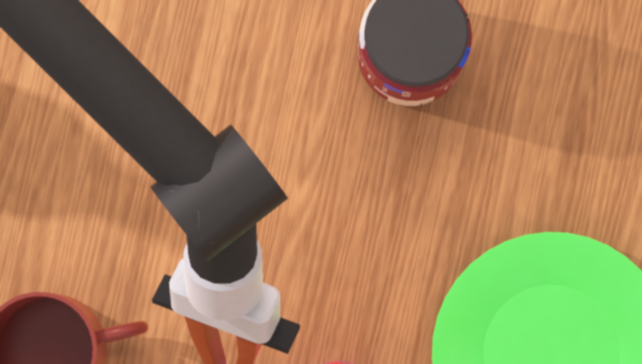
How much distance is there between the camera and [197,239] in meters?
1.30

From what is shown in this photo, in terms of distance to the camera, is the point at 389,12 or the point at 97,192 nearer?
the point at 389,12

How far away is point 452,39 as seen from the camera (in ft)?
5.53

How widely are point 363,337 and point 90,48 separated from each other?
576mm

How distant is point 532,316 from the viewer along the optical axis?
179.7 centimetres

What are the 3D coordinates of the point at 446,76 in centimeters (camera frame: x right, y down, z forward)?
(8.9, -7.5, 169.2)

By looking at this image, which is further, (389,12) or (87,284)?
(87,284)

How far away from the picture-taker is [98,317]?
180.2 centimetres

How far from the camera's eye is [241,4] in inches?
71.51

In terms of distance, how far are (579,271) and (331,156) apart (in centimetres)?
20.7

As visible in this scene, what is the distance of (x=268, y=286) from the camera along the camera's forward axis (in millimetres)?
1422

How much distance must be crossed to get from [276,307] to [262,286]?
0.057ft

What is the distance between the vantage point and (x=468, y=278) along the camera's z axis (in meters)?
1.79

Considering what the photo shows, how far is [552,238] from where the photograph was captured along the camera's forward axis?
1.79 m

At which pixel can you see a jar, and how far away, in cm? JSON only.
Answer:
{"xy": [413, 48], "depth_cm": 168.5}

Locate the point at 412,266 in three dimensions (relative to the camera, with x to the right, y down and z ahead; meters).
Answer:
(0.070, 0.064, 1.804)

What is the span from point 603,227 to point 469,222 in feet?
0.34
